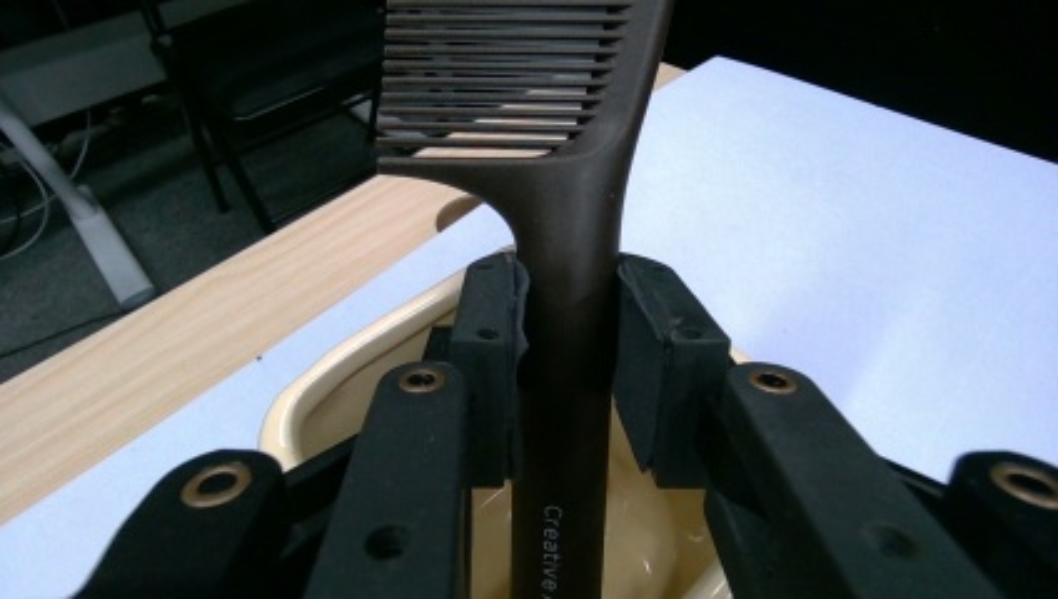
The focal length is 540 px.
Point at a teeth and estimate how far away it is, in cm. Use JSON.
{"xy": [497, 66], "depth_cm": 9.8}
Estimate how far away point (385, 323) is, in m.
0.116
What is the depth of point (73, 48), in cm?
113.7
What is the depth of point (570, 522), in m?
0.105
